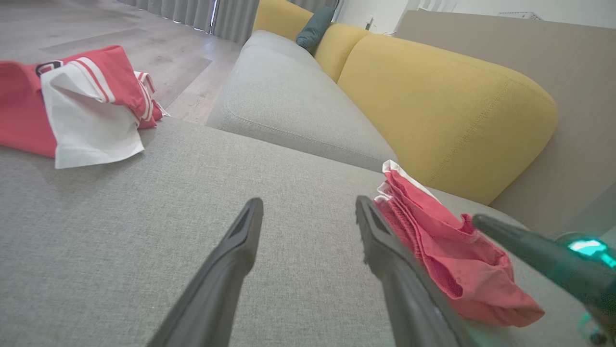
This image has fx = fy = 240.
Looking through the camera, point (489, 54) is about 0.92 meters away.
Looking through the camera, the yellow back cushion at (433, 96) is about 0.72 meters away.
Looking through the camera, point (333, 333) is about 0.18 meters away.
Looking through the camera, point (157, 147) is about 0.29 meters away.
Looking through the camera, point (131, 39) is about 1.73 meters away.
